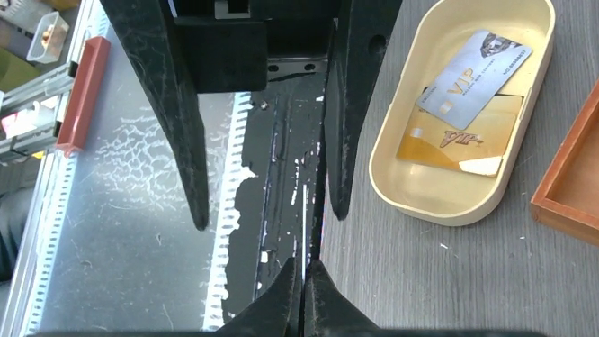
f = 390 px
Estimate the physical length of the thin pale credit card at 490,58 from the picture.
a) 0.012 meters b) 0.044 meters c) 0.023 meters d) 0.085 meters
d
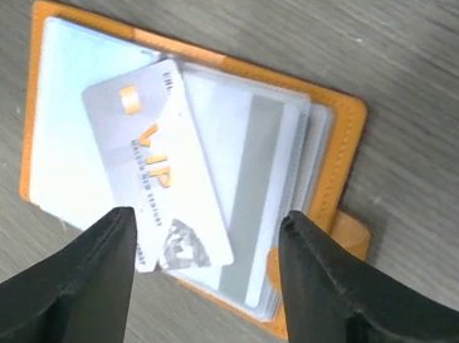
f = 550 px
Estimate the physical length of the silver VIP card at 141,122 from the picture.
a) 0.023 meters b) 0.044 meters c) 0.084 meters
c
